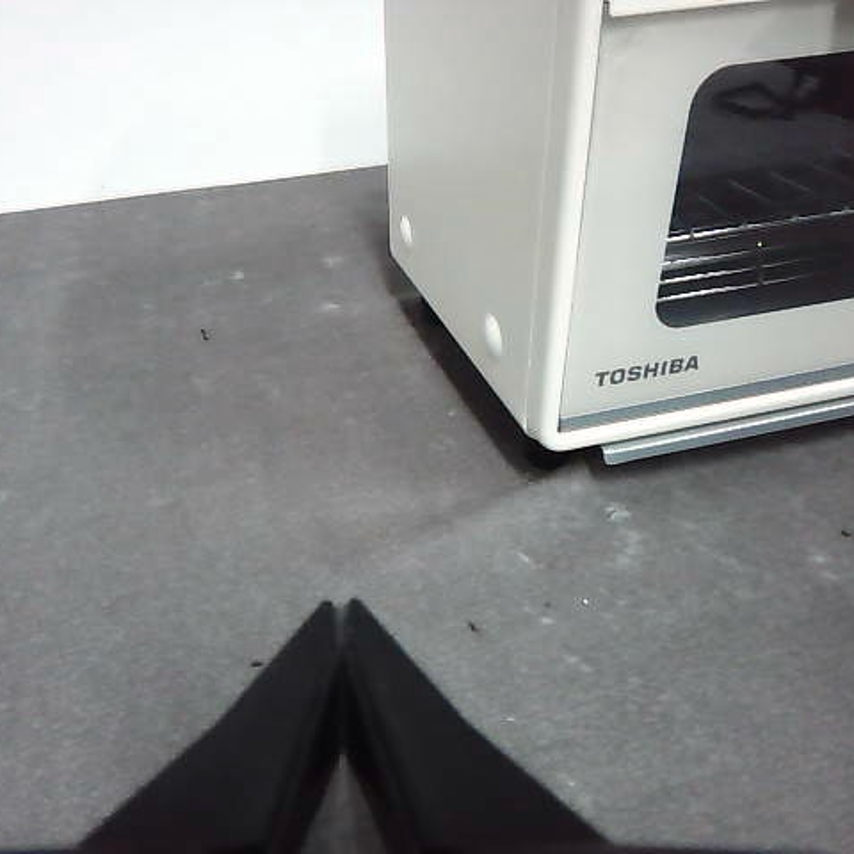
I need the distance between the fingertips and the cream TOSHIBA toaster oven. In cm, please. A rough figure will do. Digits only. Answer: 19
